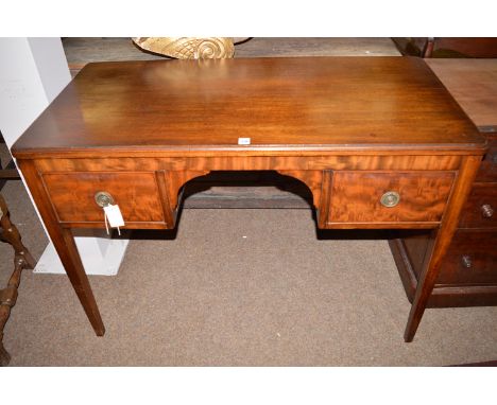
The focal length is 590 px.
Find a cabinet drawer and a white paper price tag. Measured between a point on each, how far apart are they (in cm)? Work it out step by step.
Cabinet drawer: at (384, 193), depth ≈ 144.4 cm
White paper price tag: at (114, 217), depth ≈ 150.2 cm
Difference in the image plane ≈ 68.2 cm
Depth difference = 150.2 - 144.4 = 5.8 cm
Total distance = √(difference in the image plane² + depth difference²) = √(68.2² + 5.8²) = 68.4 cm
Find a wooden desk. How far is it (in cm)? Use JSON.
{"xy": [290, 130], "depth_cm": 140.6}
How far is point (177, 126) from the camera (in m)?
1.436
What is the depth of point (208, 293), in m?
2.019
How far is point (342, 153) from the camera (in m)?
1.360
